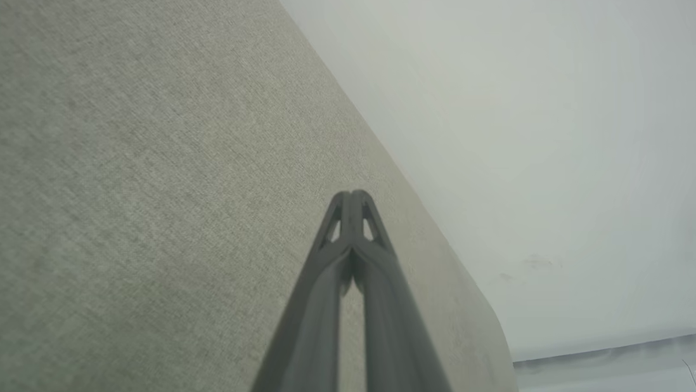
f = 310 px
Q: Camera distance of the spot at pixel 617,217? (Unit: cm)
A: 68.5
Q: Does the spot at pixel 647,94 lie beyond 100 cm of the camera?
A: No.
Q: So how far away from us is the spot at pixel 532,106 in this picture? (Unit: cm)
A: 56.9
